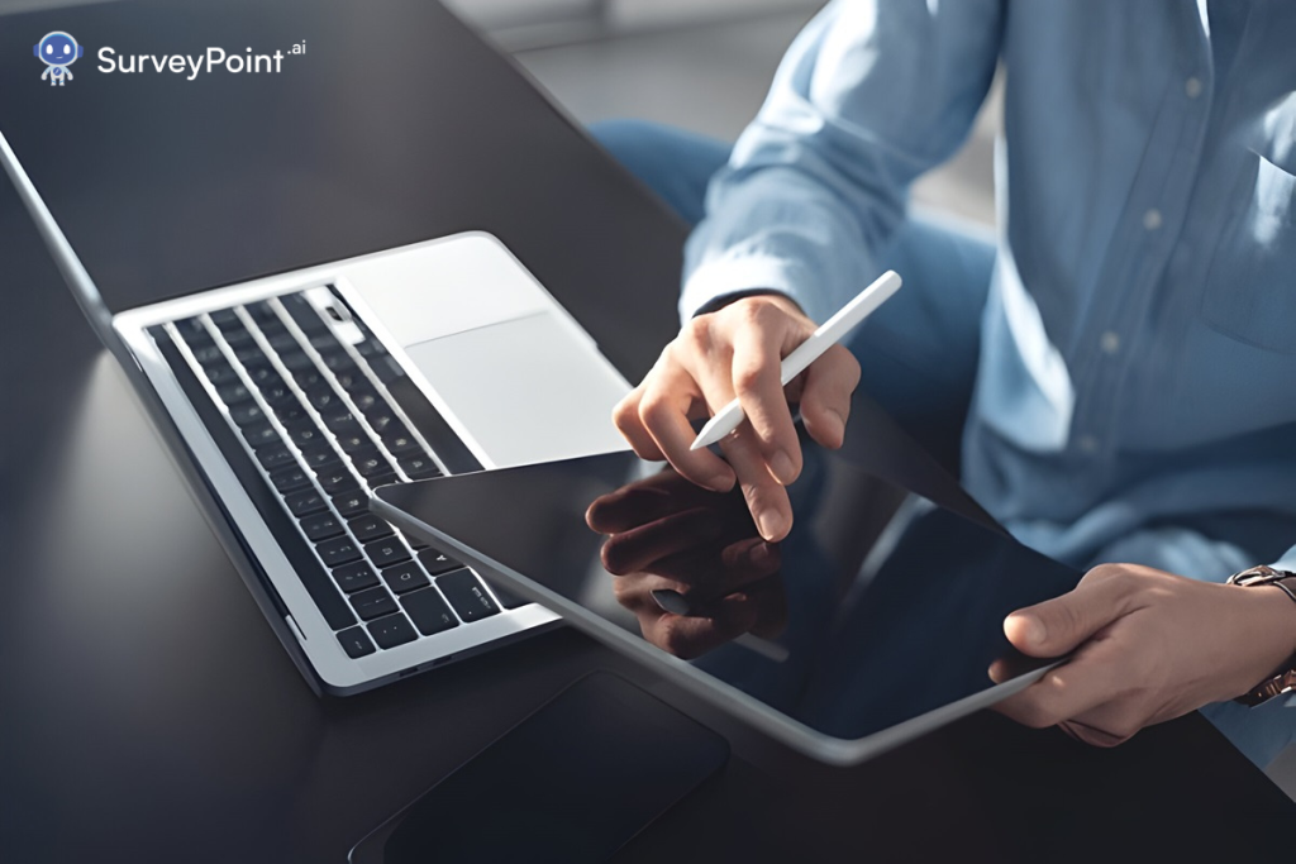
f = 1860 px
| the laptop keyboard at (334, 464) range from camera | 0.990 m |
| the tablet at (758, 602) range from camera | 0.868 m |
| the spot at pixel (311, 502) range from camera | 0.965 m |
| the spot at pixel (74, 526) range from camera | 0.965 m |
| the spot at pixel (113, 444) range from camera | 1.014 m |
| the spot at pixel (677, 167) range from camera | 1.458 m |
